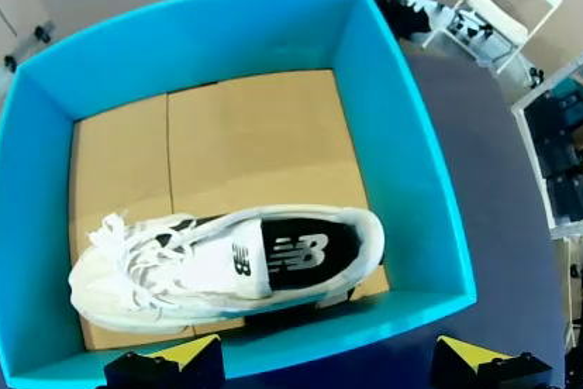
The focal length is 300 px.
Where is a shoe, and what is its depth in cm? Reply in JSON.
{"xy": [161, 275], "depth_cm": 18.9}
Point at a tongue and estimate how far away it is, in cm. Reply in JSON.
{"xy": [227, 264], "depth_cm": 19.0}
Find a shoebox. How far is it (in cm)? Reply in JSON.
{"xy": [110, 71], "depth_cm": 21.5}
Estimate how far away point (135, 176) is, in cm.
27.4
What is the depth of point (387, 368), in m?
0.303
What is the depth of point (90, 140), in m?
0.264
